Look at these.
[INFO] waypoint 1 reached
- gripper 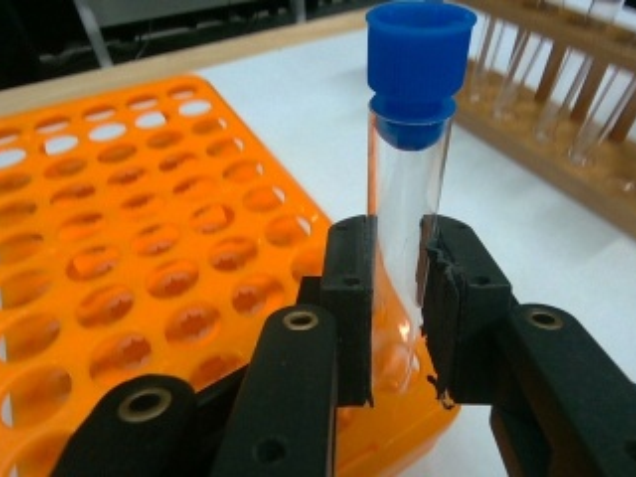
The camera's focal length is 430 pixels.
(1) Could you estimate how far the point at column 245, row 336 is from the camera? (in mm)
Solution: Roughly 138 mm.
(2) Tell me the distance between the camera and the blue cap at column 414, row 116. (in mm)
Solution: Roughly 62 mm.
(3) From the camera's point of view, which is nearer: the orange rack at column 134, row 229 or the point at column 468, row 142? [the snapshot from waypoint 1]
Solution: The orange rack at column 134, row 229.
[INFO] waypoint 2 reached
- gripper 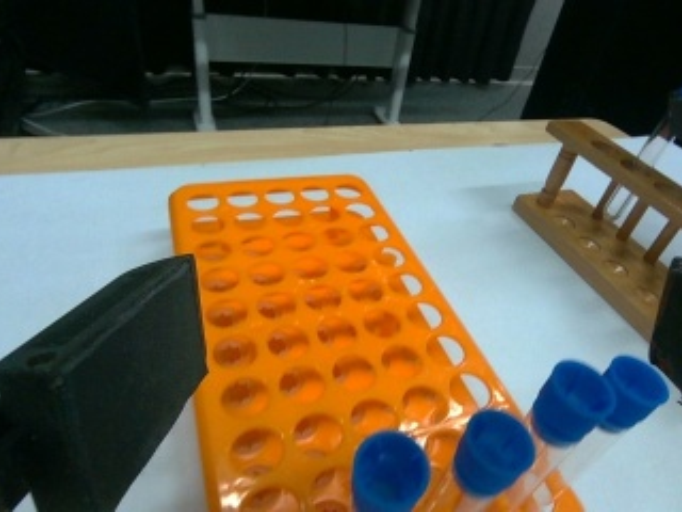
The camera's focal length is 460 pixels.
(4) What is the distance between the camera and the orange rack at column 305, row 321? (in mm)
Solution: Roughly 214 mm.
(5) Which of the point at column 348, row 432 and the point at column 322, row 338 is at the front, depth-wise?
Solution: The point at column 348, row 432.
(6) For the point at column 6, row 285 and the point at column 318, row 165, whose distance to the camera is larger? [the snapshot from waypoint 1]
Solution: The point at column 318, row 165.
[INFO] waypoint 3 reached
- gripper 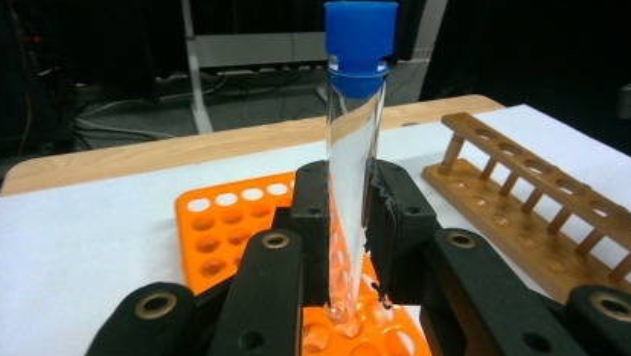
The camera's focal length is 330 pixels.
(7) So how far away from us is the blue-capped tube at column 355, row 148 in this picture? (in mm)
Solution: Roughly 75 mm.
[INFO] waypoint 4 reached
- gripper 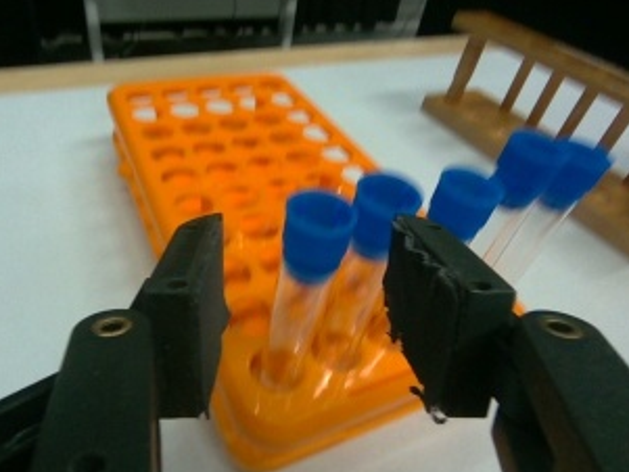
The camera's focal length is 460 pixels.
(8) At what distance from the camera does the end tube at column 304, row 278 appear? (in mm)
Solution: Roughly 109 mm.
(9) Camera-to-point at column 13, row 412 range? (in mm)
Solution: Roughly 59 mm.
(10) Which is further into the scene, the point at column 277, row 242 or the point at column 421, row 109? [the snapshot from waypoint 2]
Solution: The point at column 421, row 109.
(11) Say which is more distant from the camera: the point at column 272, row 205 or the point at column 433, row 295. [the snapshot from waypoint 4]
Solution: The point at column 272, row 205.
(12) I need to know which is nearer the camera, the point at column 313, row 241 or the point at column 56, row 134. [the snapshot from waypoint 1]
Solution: The point at column 313, row 241.
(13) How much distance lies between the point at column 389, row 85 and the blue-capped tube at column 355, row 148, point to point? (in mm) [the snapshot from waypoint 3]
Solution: Roughly 2385 mm.
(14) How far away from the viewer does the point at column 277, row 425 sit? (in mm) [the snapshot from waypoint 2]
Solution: Roughly 174 mm.
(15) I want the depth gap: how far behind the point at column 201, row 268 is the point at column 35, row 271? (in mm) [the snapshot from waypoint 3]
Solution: Roughly 39 mm.
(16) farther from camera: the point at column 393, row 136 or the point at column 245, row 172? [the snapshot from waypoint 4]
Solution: The point at column 393, row 136.
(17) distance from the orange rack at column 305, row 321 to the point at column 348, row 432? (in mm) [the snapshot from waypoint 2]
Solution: Roughly 57 mm.
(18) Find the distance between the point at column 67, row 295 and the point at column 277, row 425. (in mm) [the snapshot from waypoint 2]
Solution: Roughly 170 mm.
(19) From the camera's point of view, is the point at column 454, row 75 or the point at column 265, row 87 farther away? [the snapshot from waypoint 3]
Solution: The point at column 265, row 87.
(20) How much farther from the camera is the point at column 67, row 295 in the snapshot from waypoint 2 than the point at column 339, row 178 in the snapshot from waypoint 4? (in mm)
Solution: 36 mm.
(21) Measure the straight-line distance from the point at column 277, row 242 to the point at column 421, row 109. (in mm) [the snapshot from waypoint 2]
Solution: Roughly 2096 mm.
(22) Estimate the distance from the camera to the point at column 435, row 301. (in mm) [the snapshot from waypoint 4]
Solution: Roughly 79 mm.
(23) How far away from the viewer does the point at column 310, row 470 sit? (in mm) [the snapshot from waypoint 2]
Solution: Roughly 163 mm.
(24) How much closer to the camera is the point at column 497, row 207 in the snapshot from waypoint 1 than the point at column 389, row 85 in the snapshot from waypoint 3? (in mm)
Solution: 2068 mm.
